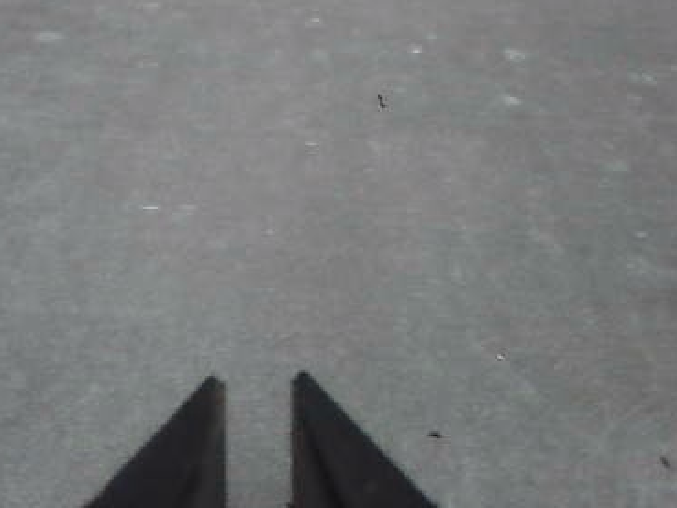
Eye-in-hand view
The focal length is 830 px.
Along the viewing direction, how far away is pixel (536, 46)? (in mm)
Roughly 576 mm from the viewpoint.
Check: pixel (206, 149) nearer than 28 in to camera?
Yes
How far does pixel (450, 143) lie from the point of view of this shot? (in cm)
Roughly 45.0 cm.
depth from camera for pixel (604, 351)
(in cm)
I'd say 32.6 cm.
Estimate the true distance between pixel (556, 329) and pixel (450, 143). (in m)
Around 0.148 m.
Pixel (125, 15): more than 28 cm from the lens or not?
Yes
